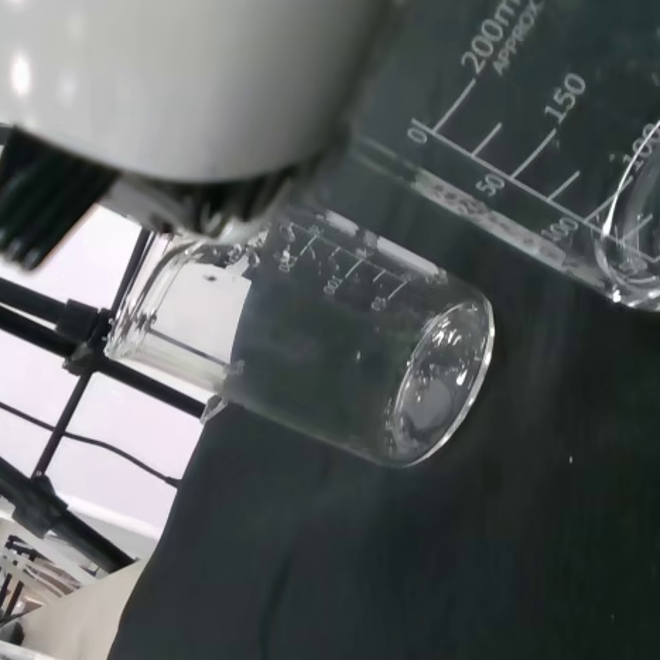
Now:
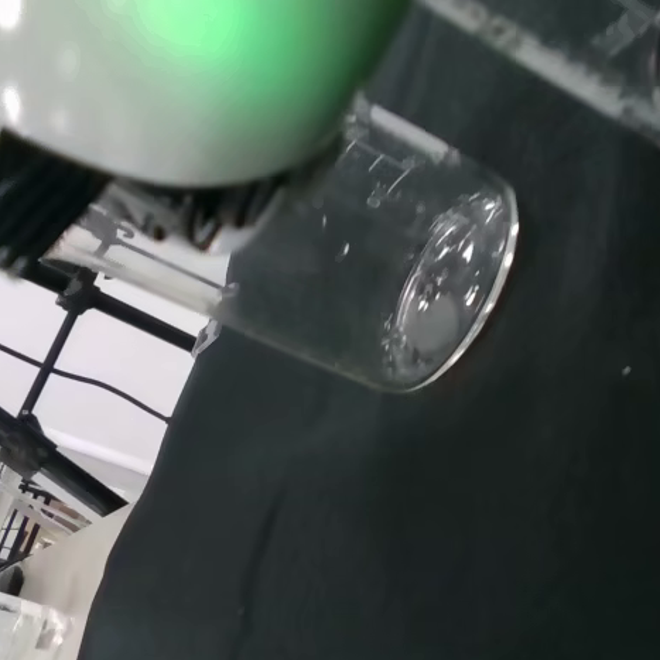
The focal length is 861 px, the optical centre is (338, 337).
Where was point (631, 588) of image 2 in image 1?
[573, 623]
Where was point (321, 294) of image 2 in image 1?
[334, 385]
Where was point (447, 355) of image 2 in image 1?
[437, 437]
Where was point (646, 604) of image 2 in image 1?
[584, 634]
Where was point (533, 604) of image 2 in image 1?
[504, 638]
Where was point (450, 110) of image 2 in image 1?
[438, 224]
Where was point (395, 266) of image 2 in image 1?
[393, 361]
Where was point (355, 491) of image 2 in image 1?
[360, 549]
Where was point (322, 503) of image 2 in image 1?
[332, 560]
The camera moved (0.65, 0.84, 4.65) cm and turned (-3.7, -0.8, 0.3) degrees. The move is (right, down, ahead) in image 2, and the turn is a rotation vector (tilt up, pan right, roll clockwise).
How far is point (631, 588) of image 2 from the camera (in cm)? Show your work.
Match in image 1: (573, 623)
Lens distortion: small
Without the rotation = (573, 623) rotated by (3.7, 0.8, -0.3) degrees = (583, 562)
Disparity in x = 583 − 631 = -48 px
Pixels from centre = 583 − 338 = 245 px
Depth = (focal length × move right − pixels from centre × move ahead) / disparity = (861 × 0.65 − 245 × 4.65) / (-48) = (559.65 − 1139.25) / (-48) = -579.6 / (-48) = 12.1 cm
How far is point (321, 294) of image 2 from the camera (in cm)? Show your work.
Match in image 1: (334, 385)
Lens distortion: small
Without the rotation = (334, 385) rotated by (3.7, 0.8, -0.3) degrees = (346, 329)
Disparity in y = 329 − 294 = 35 px
Pixels from centre = 329 − 337 = -8 px
Depth = (focal length × move down − pixels from centre × move ahead) / disparity = (861 × 0.84 − (-8) × 4.65) / 35 = (723.24 − (-37.2)) / 35 = 760.44 / 35 = 21.7 cm
